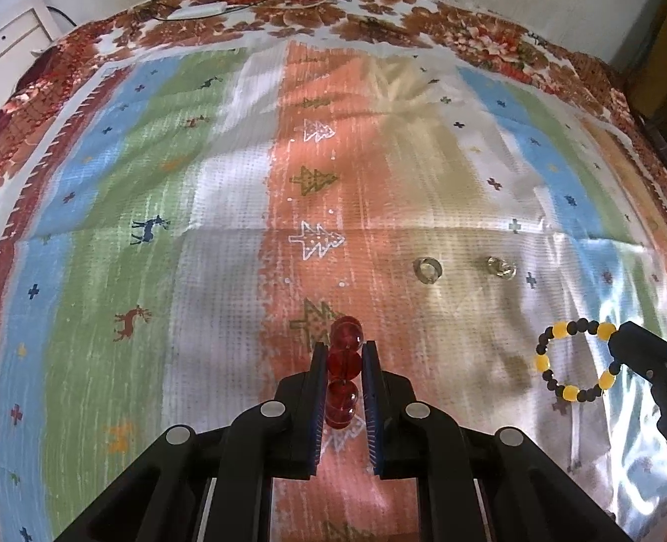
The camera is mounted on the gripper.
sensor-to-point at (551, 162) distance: 34.5 centimeters
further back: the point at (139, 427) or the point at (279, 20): the point at (279, 20)
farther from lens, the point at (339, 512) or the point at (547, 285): the point at (547, 285)
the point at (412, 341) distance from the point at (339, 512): 12.7 centimeters
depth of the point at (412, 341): 20.6 centimeters
